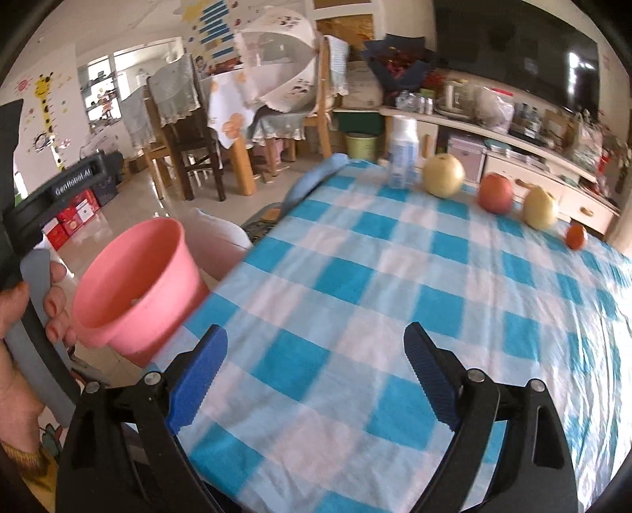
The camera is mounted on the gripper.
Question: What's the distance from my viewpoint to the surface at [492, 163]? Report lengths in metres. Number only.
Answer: 1.010

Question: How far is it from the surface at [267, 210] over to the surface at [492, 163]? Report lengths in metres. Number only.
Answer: 1.218

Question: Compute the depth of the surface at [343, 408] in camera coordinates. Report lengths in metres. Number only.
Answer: 0.170

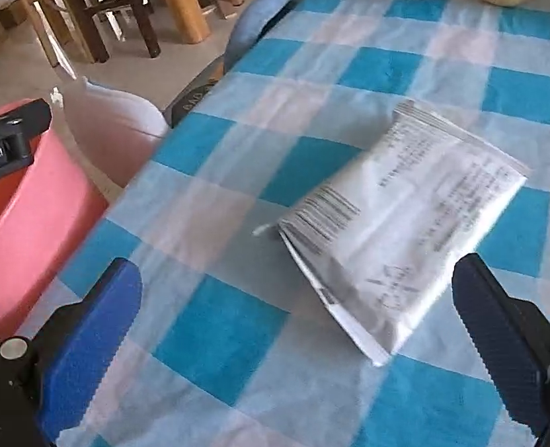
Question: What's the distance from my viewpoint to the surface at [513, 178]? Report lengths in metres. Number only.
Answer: 0.199

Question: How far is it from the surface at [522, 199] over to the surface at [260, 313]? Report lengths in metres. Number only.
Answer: 0.155

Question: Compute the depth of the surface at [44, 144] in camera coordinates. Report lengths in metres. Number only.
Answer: 0.262

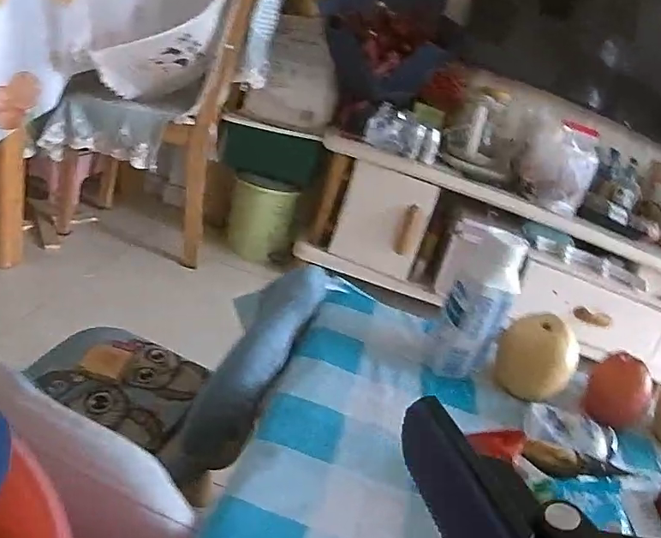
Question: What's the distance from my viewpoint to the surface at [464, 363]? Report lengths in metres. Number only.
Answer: 0.461

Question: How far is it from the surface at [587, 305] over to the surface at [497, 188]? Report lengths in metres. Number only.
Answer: 0.451

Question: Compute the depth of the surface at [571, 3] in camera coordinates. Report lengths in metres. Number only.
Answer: 1.381

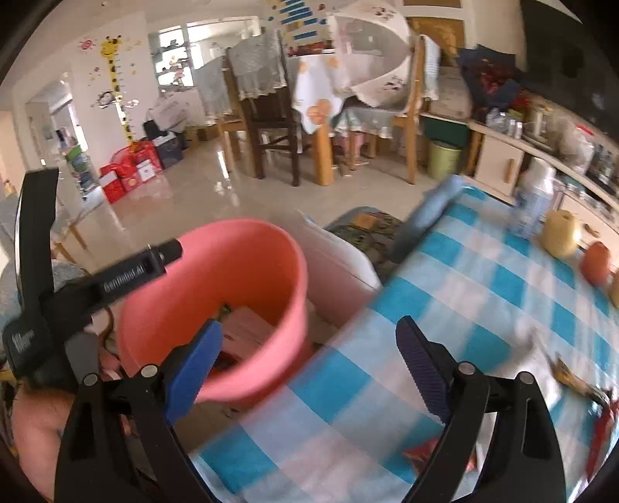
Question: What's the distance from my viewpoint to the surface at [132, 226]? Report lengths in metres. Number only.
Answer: 1.450

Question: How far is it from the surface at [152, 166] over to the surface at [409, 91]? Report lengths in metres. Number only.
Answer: 2.625

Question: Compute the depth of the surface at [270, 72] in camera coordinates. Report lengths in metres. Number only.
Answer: 0.872

